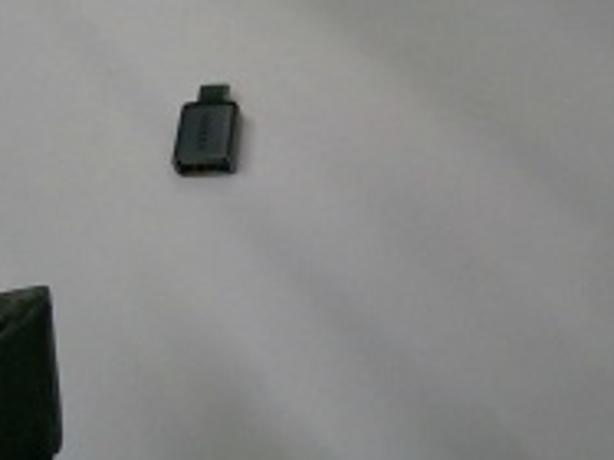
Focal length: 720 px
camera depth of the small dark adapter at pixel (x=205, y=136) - 173 millimeters
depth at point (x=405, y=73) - 188 millimeters
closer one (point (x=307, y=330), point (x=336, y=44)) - Point (x=307, y=330)
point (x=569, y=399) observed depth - 135 millimeters
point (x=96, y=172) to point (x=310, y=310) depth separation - 28 millimeters
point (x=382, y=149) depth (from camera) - 175 millimeters
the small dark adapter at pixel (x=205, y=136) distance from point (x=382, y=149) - 43 millimeters
